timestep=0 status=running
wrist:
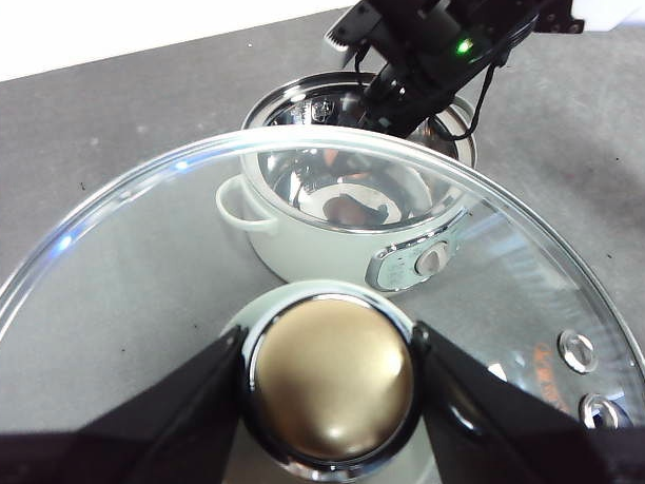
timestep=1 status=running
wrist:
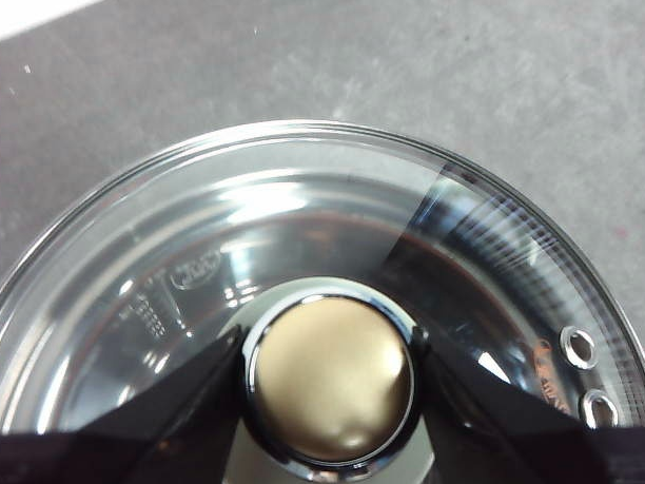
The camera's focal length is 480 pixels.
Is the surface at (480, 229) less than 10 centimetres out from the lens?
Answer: no
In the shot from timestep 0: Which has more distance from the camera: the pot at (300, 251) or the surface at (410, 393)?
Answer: the pot at (300, 251)
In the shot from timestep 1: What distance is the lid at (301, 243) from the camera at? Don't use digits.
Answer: twenty centimetres
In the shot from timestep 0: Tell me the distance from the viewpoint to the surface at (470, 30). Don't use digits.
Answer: thirty-three centimetres
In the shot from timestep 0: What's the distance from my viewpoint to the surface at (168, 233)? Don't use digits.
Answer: fifty-seven centimetres
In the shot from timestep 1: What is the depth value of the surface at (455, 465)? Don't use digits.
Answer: eight centimetres
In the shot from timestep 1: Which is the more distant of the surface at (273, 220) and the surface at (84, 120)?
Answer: the surface at (84, 120)
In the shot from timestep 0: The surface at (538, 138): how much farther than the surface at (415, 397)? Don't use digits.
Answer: fifty-eight centimetres
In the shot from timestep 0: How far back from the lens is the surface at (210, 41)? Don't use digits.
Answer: eighty-two centimetres
